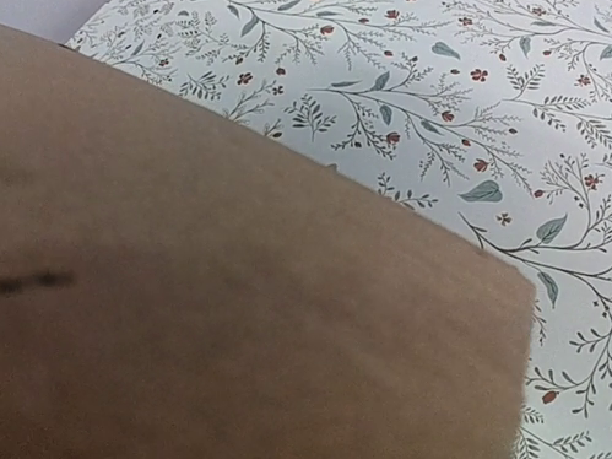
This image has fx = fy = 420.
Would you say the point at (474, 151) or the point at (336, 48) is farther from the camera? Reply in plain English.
Between the point at (336, 48) and the point at (474, 151), the one that lies farther from the camera is the point at (336, 48).
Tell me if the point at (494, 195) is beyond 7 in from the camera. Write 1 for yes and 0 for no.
1
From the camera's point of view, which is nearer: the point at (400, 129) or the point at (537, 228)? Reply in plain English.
The point at (400, 129) and the point at (537, 228) differ in depth, and the closer of them is the point at (537, 228).
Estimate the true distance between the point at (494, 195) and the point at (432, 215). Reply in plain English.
The 3D distance between the point at (494, 195) and the point at (432, 215) comes to 2.1 in.
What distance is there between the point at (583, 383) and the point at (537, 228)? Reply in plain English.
The segment joining the point at (583, 383) and the point at (537, 228) has a length of 4.7 in.
